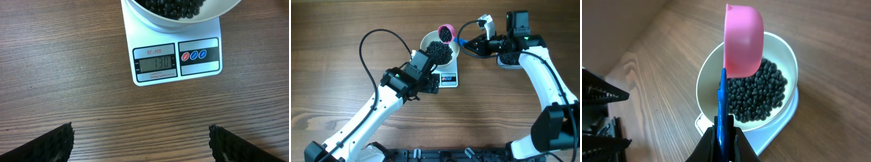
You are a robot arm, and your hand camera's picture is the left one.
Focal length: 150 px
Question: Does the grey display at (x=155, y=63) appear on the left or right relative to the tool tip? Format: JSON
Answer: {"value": "right"}

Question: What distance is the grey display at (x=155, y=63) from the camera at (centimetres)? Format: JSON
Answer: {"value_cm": 23.7}

